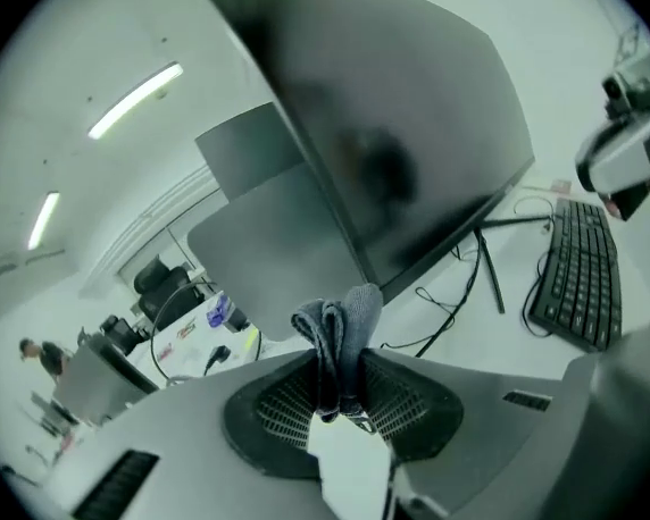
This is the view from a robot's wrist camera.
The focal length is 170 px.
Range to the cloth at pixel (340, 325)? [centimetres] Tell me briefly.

Approximately 10.4cm.

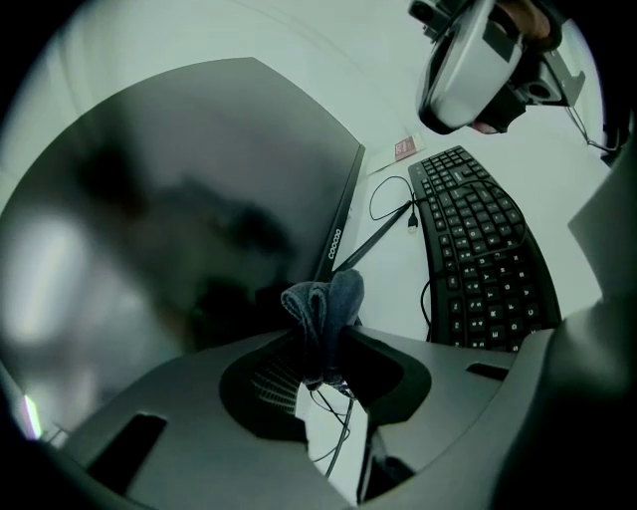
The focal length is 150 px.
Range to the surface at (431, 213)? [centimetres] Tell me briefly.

Approximately 19.8cm.

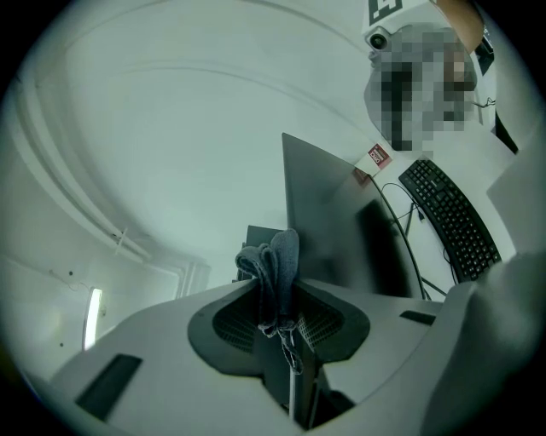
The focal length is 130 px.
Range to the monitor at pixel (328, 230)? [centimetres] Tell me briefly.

Approximately 17.8cm.

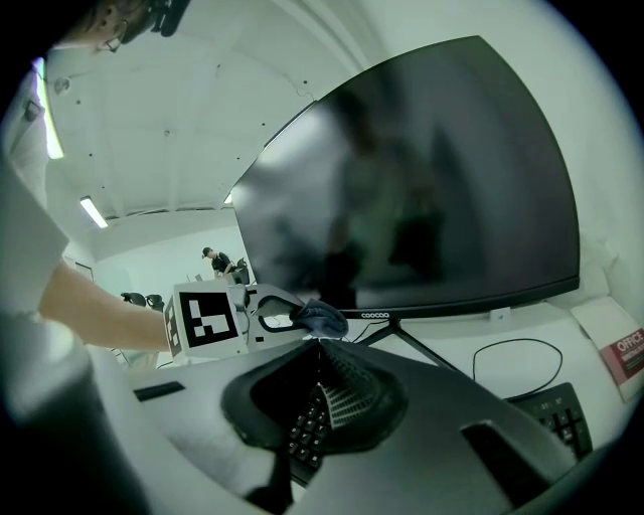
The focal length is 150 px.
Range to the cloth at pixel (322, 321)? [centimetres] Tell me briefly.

Approximately 21.6cm.

